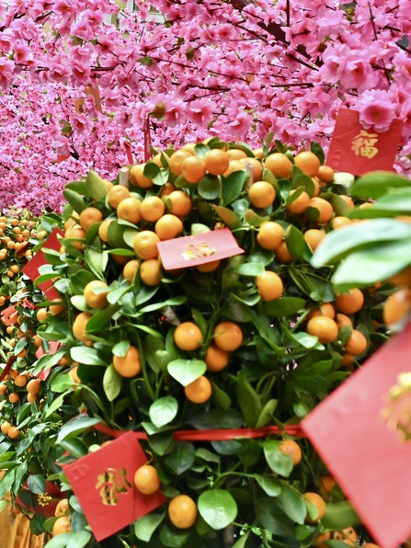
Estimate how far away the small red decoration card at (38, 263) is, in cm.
273.4
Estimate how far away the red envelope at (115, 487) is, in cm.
167.4
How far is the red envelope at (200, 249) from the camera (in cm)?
170.6
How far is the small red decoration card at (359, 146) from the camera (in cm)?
239.3
